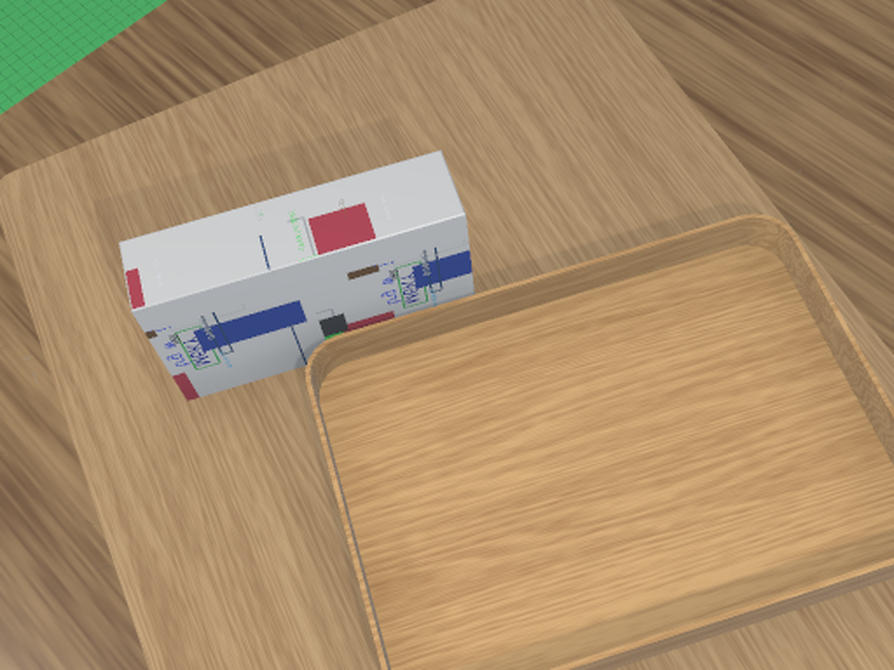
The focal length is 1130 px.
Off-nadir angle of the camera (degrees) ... 30 deg
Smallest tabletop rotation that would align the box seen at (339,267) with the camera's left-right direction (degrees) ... 17 deg
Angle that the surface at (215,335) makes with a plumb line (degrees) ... 0 deg
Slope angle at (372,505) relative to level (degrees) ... 0 deg
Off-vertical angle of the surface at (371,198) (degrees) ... 90 deg
